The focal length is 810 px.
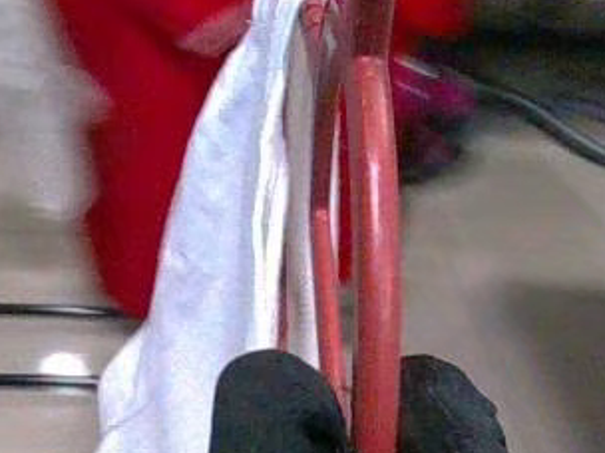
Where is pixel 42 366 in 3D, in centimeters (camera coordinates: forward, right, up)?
(102.6, -34.1, -18.5)

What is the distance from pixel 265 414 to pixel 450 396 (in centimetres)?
1.9

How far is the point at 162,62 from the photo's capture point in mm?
734

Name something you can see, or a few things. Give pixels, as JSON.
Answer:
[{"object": "red hanger", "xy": [371, 201]}]

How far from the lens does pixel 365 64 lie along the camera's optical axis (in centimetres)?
8.7

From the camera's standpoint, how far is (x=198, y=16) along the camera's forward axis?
0.689 meters

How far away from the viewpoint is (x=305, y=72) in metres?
0.162

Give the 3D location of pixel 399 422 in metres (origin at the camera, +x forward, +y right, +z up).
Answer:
(0.076, 0.009, -0.019)

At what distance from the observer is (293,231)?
14.9 centimetres

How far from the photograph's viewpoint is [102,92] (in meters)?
0.776

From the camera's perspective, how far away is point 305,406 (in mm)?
74

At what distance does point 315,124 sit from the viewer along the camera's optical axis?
141mm
